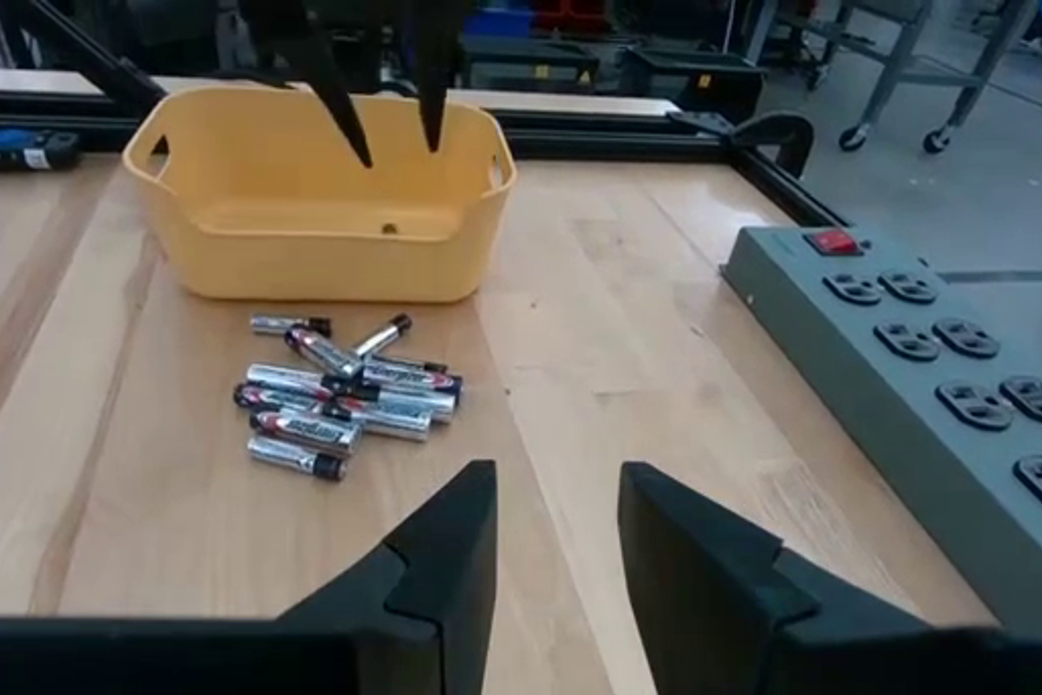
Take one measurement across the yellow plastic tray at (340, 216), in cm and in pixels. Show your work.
Real size: about 18.1 cm
Edges: (141, 189), (505, 202)
Size in the image = sqrt((505 - 141)^2 + (202 - 189)^2) = 364 px
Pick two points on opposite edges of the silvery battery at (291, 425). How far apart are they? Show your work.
Real size: about 5.0 cm
Edges: (251, 416), (357, 441)
Size in the image = sqrt((357 - 251)^2 + (441 - 416)^2) = 109 px
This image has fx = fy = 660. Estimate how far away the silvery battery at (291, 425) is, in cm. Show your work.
Distance = focal length * real size / size in the image = 660 * 5.0 / 109 = 30.3 cm
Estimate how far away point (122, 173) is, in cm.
47.5
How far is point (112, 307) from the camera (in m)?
0.355
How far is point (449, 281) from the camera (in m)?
0.385
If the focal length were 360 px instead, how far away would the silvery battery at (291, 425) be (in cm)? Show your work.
Distance = focal length * real size / size in the image = 360 * 5.0 / 109 = 16.5 cm
